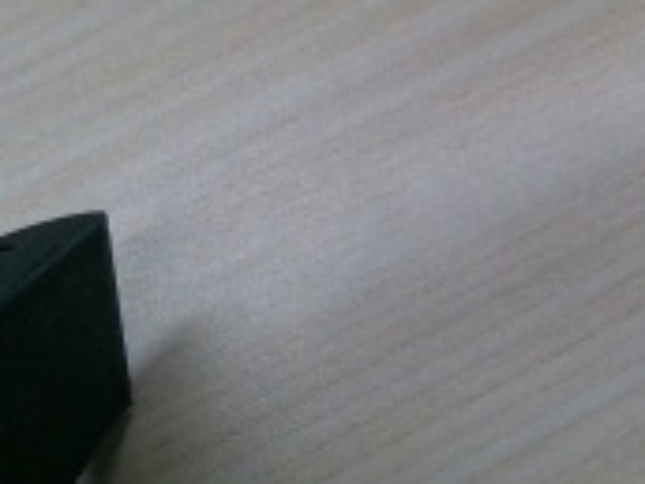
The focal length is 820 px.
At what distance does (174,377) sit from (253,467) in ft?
0.067

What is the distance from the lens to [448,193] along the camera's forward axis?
148mm

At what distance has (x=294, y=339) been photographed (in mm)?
141

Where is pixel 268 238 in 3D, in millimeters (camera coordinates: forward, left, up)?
(149, 9, 1)

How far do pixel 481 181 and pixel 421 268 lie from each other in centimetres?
2.0

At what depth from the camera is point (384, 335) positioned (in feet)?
0.456

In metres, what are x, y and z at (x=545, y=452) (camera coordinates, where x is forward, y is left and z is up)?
(0.127, -0.036, -0.033)

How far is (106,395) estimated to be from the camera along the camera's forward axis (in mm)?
103

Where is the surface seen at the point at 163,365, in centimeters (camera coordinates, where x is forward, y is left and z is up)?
(14.2, 2.6, -2.1)

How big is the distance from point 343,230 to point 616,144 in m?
0.054

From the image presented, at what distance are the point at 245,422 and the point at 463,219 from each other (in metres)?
0.051

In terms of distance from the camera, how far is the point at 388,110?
157 mm

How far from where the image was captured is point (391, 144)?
154 millimetres

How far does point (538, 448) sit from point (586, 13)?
0.292 ft

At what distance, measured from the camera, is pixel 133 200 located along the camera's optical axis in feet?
0.512

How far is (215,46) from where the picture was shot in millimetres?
168

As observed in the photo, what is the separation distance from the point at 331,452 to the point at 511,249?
1.82 inches

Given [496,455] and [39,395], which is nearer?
[39,395]

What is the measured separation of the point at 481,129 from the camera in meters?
0.153

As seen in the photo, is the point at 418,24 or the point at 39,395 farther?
the point at 418,24
